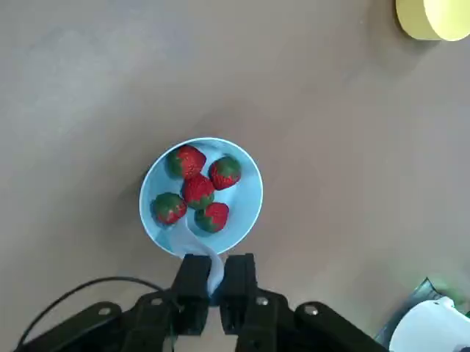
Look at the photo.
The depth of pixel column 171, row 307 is 0.100m.
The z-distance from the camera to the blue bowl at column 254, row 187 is 0.292m.
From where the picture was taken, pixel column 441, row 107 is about 0.432m away.
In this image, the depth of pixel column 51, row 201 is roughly 0.259m.
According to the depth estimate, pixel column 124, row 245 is 0.295m from the camera.
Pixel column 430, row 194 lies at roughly 0.470m from the camera.
